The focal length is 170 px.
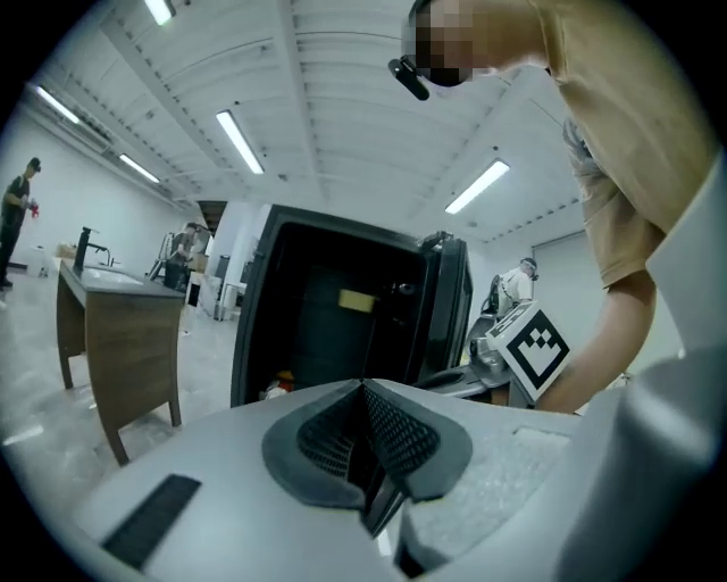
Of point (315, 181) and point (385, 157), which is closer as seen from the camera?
point (385, 157)

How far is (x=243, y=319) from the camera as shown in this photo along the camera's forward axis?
299 millimetres

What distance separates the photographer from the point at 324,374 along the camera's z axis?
0.582 m

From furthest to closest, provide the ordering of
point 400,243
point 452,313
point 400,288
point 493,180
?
1. point 493,180
2. point 400,288
3. point 400,243
4. point 452,313

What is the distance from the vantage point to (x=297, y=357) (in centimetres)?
57.1

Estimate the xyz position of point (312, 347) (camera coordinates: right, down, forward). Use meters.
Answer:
(-0.180, 0.200, 0.582)

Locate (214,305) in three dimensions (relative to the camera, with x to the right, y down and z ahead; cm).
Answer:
(-310.7, 28.5, 289.6)

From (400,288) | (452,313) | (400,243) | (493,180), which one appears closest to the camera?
(452,313)

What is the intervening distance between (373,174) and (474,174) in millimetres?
1556

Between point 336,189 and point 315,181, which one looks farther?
point 336,189

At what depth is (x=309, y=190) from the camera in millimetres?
3159

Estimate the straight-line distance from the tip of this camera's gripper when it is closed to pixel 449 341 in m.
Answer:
0.252

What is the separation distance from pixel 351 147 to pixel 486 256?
374.4 cm

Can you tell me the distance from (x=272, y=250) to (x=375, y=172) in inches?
111.05

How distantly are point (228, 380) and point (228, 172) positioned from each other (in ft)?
12.479

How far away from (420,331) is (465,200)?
2.570 meters

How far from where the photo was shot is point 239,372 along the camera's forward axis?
0.937 feet

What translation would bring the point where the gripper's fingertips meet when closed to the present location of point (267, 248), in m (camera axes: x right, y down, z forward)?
(-0.201, -0.141, 0.204)

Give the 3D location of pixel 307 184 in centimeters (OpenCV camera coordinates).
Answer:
(-111.0, -212.0, 298.1)

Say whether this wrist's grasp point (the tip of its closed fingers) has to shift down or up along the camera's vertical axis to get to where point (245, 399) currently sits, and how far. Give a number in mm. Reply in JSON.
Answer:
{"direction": "down", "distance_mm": 175}

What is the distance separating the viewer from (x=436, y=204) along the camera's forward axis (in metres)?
2.754

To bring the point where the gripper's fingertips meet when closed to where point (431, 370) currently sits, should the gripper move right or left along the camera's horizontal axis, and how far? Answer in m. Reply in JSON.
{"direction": "right", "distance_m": 0.128}

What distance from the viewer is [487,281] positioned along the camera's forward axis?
11.520ft

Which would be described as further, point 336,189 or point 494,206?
point 336,189

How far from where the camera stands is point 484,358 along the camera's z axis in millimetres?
158

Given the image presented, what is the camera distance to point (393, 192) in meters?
2.842

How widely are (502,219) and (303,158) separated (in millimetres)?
3750
